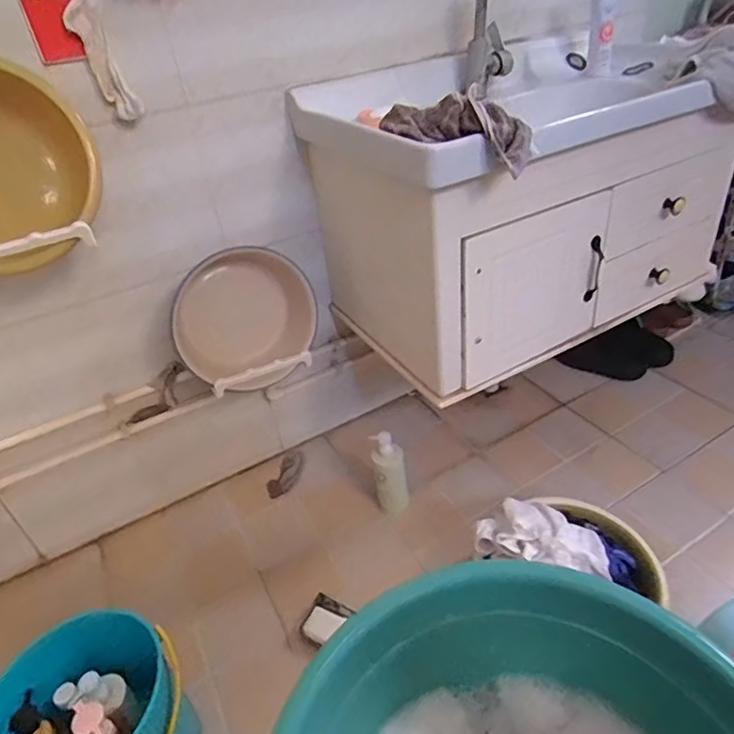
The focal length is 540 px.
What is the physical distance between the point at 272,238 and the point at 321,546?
2.287 ft

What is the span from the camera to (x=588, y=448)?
54.46 inches

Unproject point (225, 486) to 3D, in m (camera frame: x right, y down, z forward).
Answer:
(-0.363, 0.305, 1.394)

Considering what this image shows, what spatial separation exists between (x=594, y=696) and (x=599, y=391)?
1099mm

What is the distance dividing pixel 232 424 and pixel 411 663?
0.892m

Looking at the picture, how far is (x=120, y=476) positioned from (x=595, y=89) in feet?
4.594

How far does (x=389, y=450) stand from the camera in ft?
3.986

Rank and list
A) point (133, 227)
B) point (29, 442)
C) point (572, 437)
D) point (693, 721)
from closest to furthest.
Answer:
point (693, 721)
point (133, 227)
point (29, 442)
point (572, 437)

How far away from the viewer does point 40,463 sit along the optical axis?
1.145m

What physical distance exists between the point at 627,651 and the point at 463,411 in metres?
0.972

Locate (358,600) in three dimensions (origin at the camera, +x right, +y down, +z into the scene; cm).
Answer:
(-1.8, 47.4, 111.9)

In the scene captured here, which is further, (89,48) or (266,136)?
(266,136)

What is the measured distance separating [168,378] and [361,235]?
537 mm

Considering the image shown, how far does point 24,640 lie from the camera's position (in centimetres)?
108.9

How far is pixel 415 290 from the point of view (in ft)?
3.015

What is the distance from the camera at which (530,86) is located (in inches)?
47.54

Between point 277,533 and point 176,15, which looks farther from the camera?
point 277,533

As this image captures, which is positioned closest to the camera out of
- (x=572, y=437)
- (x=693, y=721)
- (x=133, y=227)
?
(x=693, y=721)

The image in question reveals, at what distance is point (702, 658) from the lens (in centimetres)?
47.9

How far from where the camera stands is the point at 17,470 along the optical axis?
1125mm

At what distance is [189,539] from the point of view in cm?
127.0

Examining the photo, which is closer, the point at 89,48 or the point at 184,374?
the point at 89,48

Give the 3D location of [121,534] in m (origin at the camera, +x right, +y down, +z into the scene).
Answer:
(-0.596, 0.404, 1.319)
